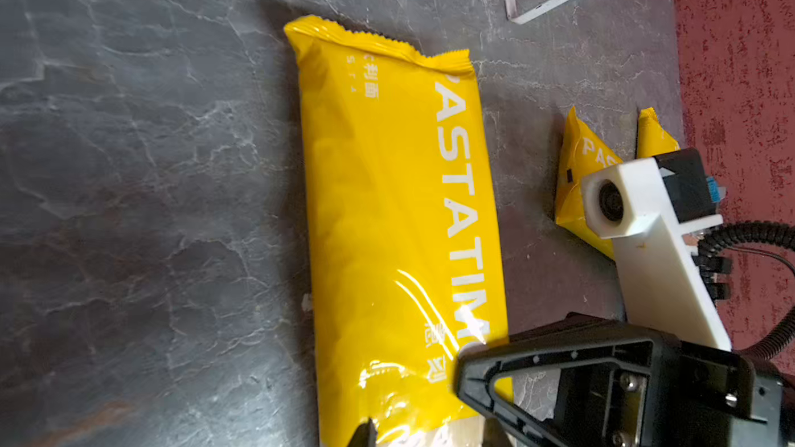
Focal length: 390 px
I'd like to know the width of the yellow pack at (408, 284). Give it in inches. 3.1 in
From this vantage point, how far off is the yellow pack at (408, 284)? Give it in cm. 14.9 cm
